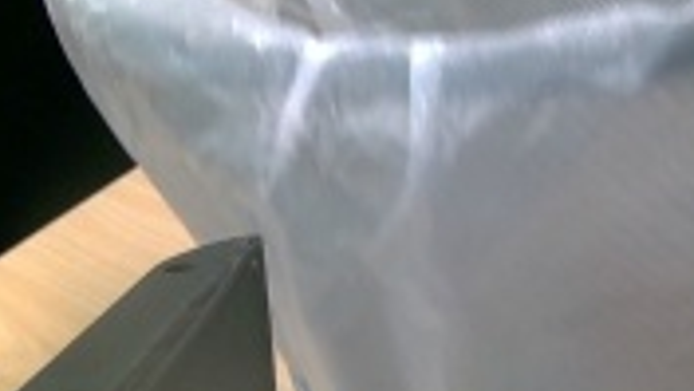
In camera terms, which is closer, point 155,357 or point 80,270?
point 155,357

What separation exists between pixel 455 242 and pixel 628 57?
0.128ft

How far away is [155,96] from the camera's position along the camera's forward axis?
0.548 ft

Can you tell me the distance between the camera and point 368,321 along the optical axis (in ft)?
0.483

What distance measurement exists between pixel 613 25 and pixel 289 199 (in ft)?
0.188

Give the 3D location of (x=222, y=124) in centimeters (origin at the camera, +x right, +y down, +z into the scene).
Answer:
(-2.0, -1.2, 15.0)

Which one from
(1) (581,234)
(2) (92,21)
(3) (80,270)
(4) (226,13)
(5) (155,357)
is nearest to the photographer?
(5) (155,357)

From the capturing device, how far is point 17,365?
55.3 centimetres

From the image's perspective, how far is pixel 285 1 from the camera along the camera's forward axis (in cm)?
27.4

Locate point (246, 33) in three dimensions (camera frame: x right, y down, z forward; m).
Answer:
(-0.016, -0.027, 0.149)

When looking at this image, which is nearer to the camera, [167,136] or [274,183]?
[274,183]

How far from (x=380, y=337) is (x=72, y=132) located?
4.646 ft

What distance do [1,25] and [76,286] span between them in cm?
86.7

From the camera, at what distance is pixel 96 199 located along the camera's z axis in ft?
2.285

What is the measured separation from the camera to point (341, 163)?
0.135m

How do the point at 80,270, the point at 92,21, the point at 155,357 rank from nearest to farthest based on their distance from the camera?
the point at 155,357
the point at 92,21
the point at 80,270

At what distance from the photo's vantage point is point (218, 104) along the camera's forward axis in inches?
5.91

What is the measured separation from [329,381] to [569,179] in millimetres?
61

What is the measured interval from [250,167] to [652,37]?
2.66 inches

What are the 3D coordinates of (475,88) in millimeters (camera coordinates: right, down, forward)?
(19, -16, 125)

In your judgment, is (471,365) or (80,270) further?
(80,270)

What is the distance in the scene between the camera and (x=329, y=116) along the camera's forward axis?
0.134 metres

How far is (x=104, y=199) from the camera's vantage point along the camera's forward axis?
69.4cm
